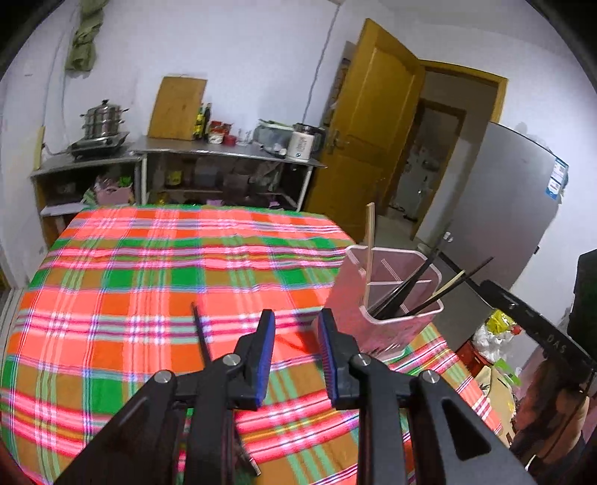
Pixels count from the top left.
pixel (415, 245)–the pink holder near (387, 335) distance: 292.5 cm.
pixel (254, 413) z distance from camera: 20.6 cm.
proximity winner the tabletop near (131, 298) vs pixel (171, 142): The tabletop near (131, 298).
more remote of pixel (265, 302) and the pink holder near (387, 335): Pixel (265, 302).
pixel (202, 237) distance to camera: 44.4 cm.
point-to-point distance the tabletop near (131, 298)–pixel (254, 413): 22.9 cm.
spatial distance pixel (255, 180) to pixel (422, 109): 294.0 cm.
